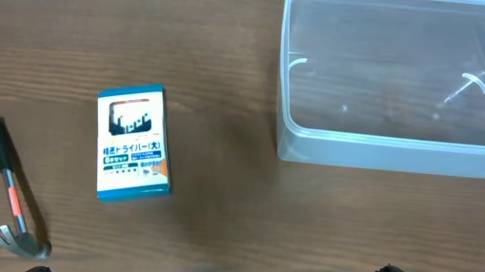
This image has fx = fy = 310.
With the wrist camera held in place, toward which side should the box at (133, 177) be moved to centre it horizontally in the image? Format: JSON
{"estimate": "right"}
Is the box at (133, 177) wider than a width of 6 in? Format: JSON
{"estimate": false}
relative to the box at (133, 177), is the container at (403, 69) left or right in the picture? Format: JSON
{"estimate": "right"}
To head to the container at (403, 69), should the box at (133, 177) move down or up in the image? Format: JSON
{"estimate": "up"}
